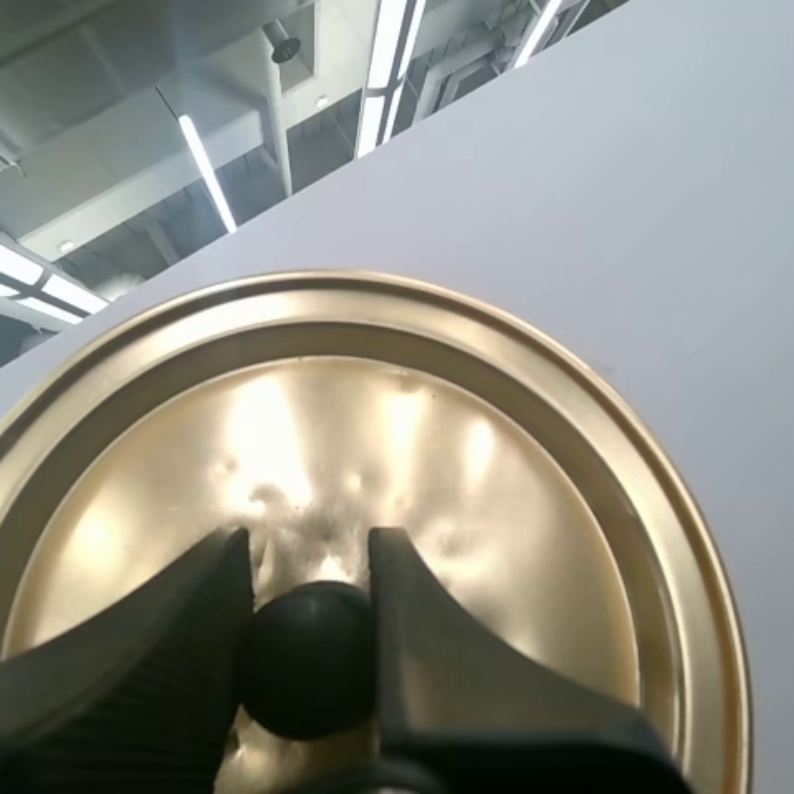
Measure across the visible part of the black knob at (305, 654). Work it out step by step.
Actual span ≈ 2.5 cm
Endpoints: (305, 586), (305, 738)
Span in the image = 738 − 586 = 152 px
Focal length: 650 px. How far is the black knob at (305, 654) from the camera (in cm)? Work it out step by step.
Distance from the camera = focal length × actual span ÷ span in the image = 650 × 2.5 ÷ 152 = 10.7 cm
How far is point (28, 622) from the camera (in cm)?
14.0
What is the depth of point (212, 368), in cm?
15.0
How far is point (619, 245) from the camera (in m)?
0.29
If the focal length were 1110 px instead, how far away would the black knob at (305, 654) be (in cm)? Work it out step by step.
Distance from the camera = focal length × actual span ÷ span in the image = 1110 × 2.5 ÷ 152 = 18.3 cm
